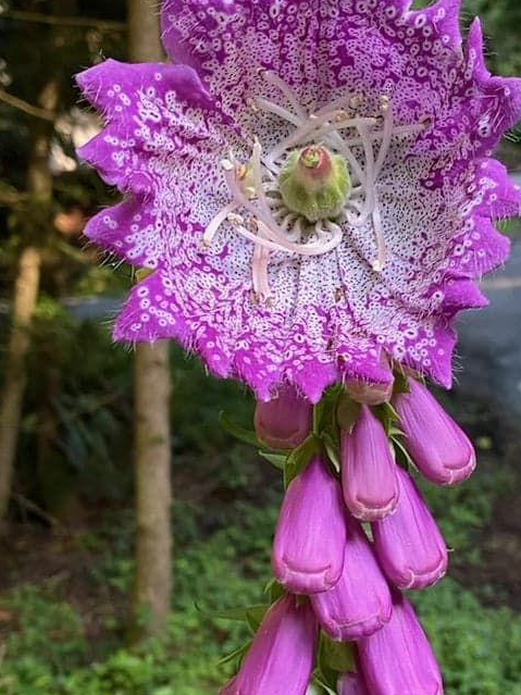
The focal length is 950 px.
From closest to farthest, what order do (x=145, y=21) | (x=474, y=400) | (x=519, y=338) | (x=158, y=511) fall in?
1. (x=145, y=21)
2. (x=158, y=511)
3. (x=474, y=400)
4. (x=519, y=338)

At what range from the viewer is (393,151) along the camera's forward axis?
4.01ft

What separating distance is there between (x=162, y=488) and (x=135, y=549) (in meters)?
0.66

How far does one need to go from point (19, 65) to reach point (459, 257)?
185 inches

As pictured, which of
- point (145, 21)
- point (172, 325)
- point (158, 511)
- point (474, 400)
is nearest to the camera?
point (172, 325)

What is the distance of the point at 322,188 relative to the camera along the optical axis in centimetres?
118

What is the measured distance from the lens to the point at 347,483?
3.78 feet

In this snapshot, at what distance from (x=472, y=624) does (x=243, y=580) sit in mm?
1427

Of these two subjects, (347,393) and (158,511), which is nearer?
(347,393)

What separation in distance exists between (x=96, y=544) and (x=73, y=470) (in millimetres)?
625

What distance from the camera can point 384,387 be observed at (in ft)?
3.63

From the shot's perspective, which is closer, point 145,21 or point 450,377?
point 450,377

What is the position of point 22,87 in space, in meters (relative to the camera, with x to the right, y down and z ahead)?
(-1.24, -1.33, 5.40)

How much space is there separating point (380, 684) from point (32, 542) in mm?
5680

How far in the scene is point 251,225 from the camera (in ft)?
3.92

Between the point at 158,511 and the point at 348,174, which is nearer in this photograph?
the point at 348,174

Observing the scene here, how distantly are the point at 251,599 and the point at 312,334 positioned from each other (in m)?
4.29

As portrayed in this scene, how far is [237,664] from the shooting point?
1.42 m

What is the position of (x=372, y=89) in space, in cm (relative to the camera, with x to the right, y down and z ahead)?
(14, -31, 121)

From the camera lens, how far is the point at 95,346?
6.24 metres

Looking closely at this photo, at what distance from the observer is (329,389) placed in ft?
3.98

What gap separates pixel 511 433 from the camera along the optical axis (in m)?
8.15

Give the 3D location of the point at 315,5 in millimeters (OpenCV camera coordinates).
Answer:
(69, -393, 1186)
